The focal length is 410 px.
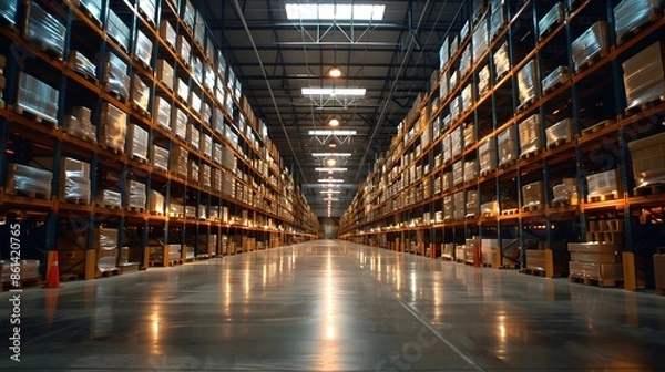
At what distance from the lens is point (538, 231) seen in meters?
10.9

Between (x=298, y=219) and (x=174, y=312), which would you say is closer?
(x=174, y=312)

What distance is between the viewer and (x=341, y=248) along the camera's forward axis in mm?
23891

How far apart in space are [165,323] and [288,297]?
1692 mm

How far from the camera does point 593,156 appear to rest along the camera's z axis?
6820 millimetres

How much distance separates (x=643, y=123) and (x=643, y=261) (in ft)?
6.23

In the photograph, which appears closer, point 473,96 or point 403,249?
point 473,96

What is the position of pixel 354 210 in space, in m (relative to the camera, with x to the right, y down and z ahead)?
(2.45, 2.83, 46.25)

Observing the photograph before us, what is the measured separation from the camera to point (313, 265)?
9.94m

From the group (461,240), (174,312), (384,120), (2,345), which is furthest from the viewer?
(384,120)

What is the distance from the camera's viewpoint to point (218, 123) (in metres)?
13.6

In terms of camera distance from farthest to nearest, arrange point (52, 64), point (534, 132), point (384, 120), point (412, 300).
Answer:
point (384, 120), point (534, 132), point (52, 64), point (412, 300)

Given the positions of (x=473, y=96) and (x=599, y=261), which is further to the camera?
(x=473, y=96)

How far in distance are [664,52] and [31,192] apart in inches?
319

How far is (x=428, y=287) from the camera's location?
18.5 feet

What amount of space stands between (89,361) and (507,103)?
11157 mm

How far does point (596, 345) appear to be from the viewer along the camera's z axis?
8.69ft

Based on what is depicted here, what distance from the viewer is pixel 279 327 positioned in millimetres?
3164

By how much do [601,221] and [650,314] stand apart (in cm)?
272

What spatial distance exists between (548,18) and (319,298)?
6.56 m

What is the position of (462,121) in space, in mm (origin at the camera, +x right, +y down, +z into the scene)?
(3646, -1815, 11406)

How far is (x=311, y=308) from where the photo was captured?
3.99 meters

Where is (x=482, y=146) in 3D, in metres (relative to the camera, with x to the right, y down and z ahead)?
(3.72, -0.97, 10.09)
